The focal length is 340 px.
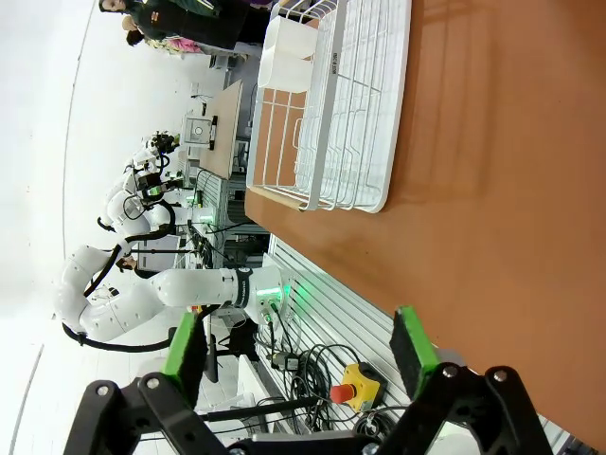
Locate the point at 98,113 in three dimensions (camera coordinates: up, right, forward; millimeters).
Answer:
(1833, -3063, 4260)

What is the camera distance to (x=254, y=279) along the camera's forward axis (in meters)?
1.04

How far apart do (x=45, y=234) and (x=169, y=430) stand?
556.1 cm

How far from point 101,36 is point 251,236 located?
436.6 cm

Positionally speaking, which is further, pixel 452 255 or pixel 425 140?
pixel 425 140

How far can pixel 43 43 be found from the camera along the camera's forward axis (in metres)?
3.53

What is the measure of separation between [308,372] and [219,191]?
4.658 ft

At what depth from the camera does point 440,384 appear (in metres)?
0.10

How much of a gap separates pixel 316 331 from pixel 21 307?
544.4cm

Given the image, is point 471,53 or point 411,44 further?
point 411,44

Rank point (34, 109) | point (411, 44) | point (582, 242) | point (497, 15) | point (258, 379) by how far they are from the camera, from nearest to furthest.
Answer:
1. point (582, 242)
2. point (497, 15)
3. point (411, 44)
4. point (258, 379)
5. point (34, 109)

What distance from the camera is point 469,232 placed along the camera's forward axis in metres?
0.39

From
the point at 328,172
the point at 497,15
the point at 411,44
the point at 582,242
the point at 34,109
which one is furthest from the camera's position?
the point at 34,109

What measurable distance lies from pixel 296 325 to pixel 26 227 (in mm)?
5105

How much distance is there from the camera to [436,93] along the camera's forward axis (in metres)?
0.44

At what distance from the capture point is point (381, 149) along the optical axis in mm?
537

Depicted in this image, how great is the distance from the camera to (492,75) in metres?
0.35

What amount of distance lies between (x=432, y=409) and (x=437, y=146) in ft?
1.38

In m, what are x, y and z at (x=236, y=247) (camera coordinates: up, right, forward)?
(-0.088, -0.493, 2.476)

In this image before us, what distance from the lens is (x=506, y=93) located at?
336mm

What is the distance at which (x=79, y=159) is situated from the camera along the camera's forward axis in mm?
4240

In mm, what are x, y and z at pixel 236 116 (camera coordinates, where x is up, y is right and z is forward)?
(707, -398, 1917)

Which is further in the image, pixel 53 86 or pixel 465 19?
pixel 53 86
